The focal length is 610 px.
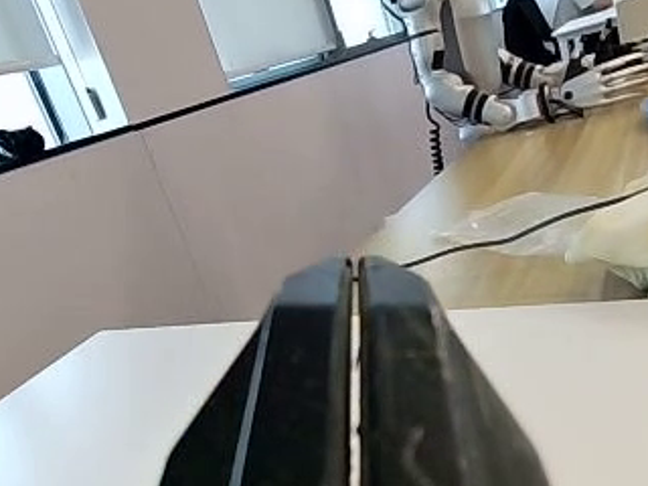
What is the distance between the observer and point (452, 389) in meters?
0.066

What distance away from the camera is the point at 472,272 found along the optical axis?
553 millimetres

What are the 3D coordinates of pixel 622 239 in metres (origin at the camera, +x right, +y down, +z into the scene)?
(0.208, -0.002, 0.424)

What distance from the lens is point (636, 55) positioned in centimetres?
112.6

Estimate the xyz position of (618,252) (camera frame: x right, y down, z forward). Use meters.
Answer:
(0.206, 0.006, 0.426)

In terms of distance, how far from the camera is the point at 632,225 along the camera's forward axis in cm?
42.1

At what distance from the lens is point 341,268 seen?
3.45 inches

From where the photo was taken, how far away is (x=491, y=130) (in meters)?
1.190

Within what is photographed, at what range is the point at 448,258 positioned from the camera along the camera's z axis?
0.607 m

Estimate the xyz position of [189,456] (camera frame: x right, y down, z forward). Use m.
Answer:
(-0.014, 0.022, 0.064)

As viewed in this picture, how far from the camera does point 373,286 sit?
0.082 meters

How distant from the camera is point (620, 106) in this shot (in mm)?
1009
